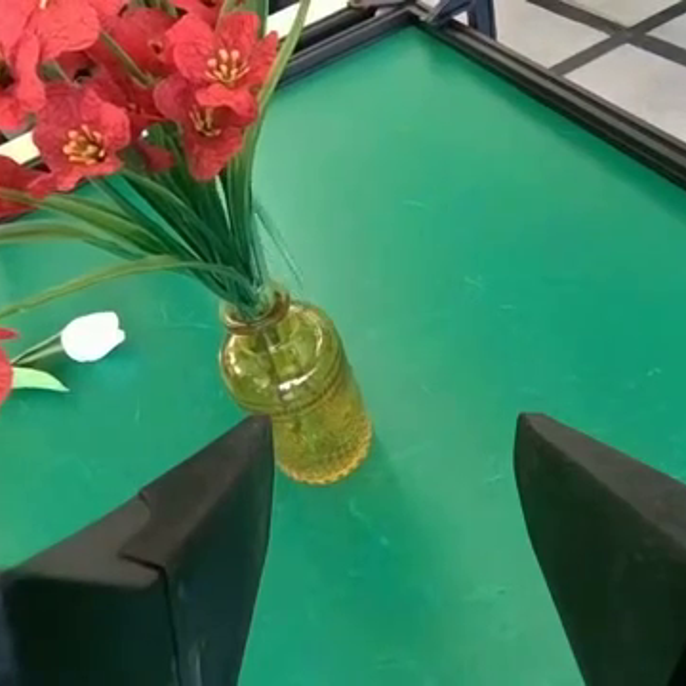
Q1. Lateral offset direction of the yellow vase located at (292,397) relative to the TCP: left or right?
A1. left

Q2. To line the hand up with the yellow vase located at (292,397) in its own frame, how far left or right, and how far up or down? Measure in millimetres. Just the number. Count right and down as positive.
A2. -31, 71

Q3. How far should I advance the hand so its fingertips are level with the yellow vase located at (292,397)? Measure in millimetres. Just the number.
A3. 171

